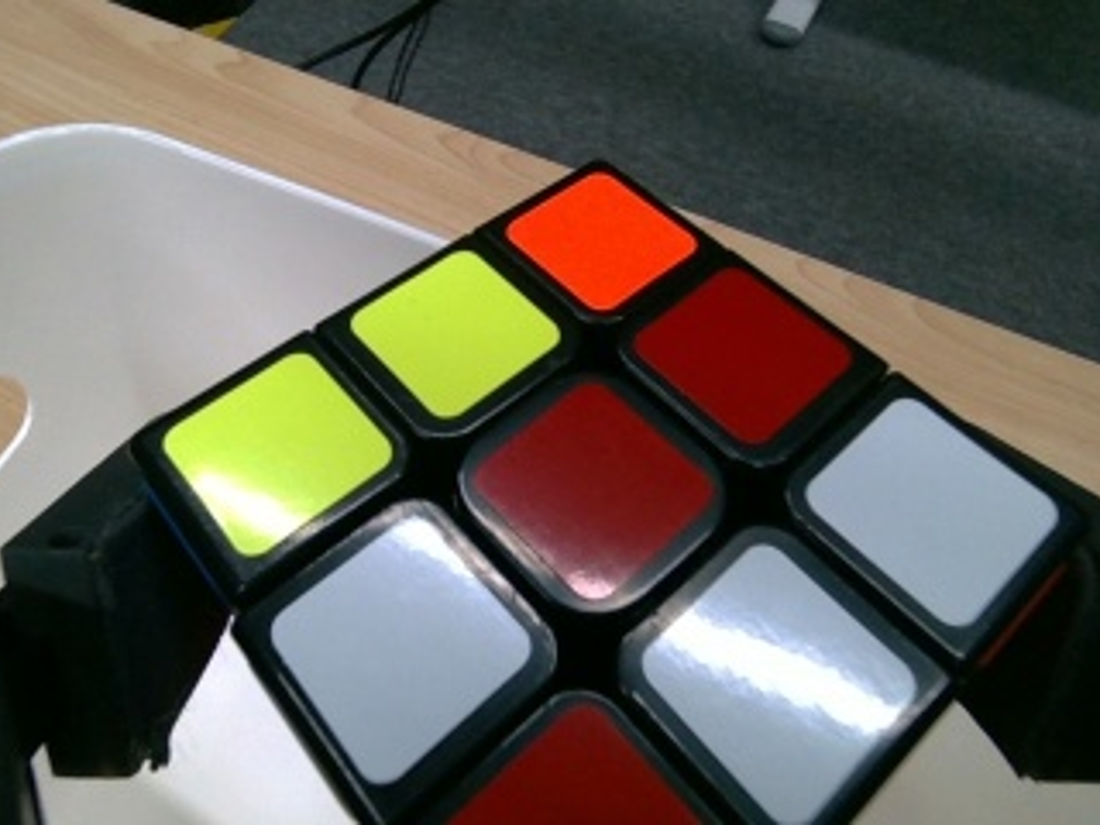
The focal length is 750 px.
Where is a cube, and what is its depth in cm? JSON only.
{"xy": [586, 517], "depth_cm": 6.8}
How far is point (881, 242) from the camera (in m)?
1.125
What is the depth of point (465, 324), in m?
0.079
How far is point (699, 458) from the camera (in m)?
0.071
